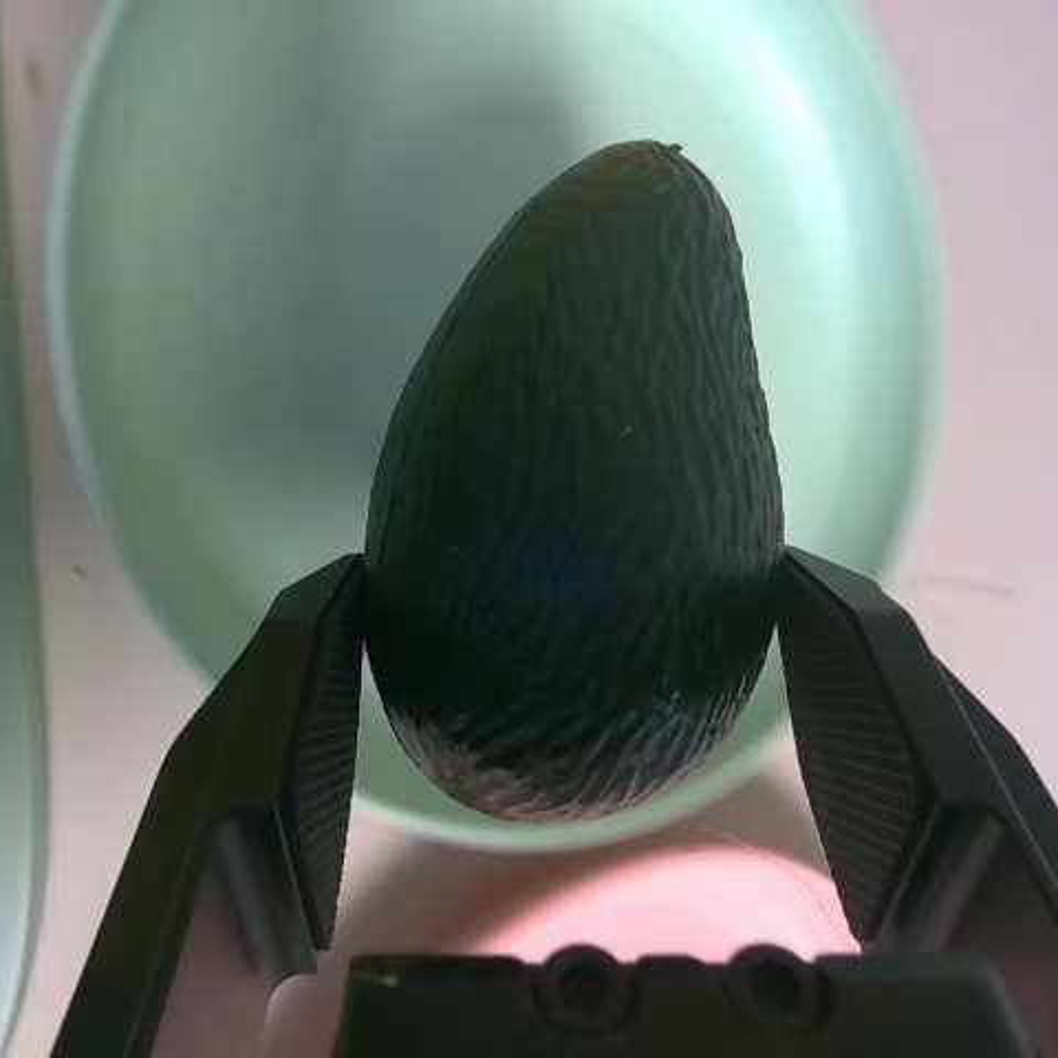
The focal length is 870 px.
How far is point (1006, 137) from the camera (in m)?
0.237
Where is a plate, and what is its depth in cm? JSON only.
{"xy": [287, 175], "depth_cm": 14.6}
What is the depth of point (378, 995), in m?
0.060
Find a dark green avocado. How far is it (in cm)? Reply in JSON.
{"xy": [571, 541], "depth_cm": 9.6}
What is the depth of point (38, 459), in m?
0.133
